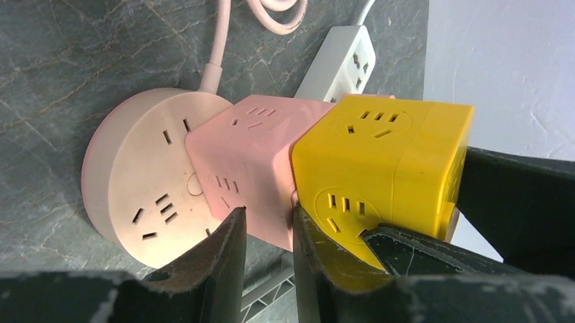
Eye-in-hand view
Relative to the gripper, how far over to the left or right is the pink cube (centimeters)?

left: 0.8 centimeters

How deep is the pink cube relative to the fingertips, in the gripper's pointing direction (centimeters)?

1.3 centimeters

